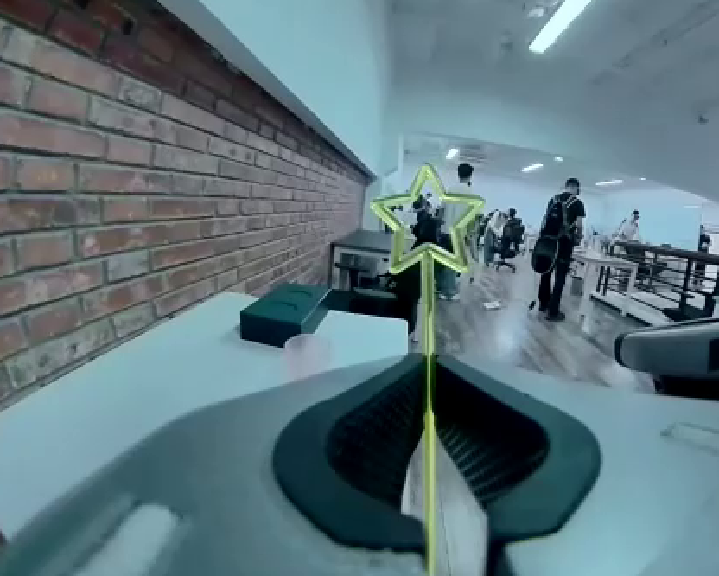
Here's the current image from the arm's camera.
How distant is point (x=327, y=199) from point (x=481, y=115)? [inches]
93.1in
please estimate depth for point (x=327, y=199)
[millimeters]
1761mm
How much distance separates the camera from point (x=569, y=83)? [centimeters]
199.5cm
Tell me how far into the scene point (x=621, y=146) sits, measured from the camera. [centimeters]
207.2cm
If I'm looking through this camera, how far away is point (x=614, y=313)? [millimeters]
2515mm
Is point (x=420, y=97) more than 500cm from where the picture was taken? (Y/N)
N
